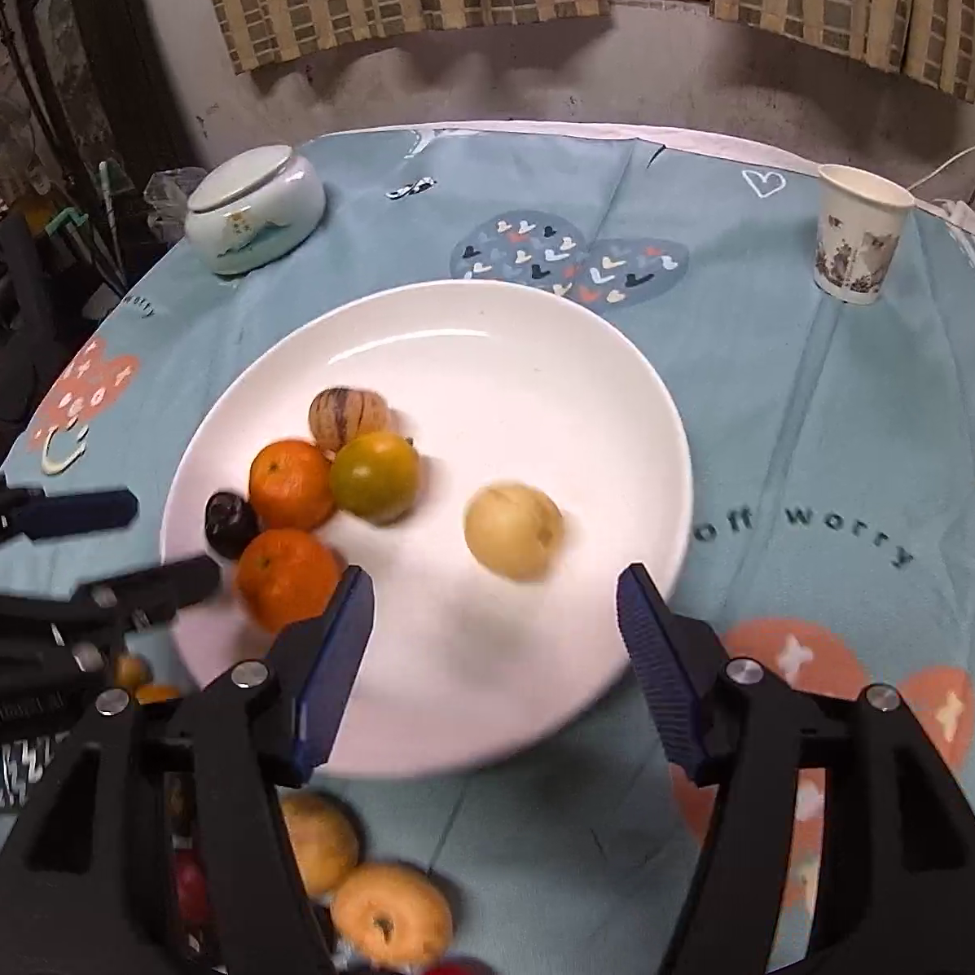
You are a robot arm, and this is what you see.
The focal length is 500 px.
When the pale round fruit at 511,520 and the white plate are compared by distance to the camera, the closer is the pale round fruit.
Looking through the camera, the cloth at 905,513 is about 19 centimetres away.
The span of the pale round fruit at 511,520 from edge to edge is 4 centimetres.
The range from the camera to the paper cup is 22 centimetres.
